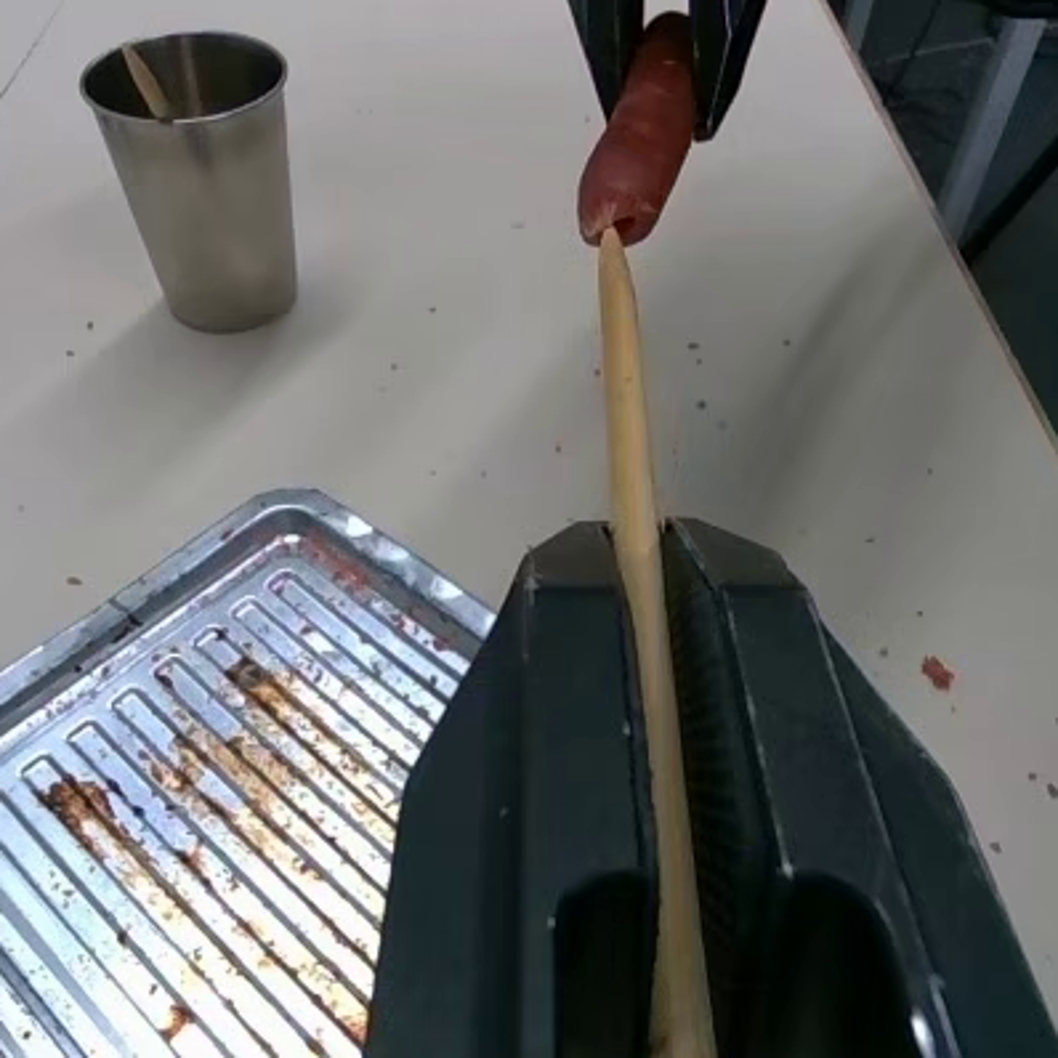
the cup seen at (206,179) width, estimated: 0.052 meters
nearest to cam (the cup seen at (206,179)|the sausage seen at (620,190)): the sausage
